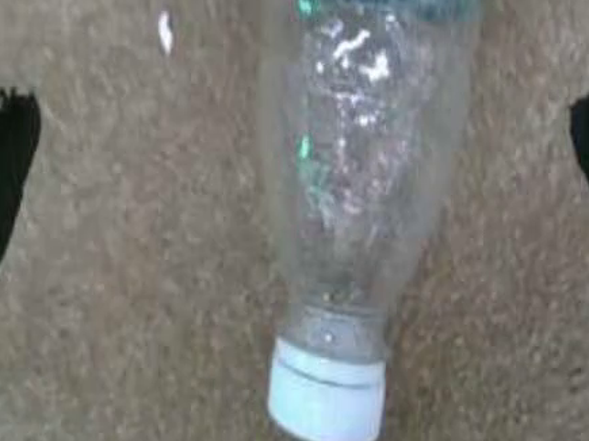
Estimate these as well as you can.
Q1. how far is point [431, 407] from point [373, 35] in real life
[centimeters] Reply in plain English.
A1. 9.1 cm or so.

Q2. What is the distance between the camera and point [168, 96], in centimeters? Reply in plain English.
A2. Point [168, 96] sits about 22.1 cm away.

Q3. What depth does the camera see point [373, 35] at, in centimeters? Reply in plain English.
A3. I'd estimate 17.7 cm.

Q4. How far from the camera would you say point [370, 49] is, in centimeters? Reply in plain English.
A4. 17.8 cm, roughly.

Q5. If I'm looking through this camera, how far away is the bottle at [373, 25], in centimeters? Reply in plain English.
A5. Somewhere near 17.6 cm.

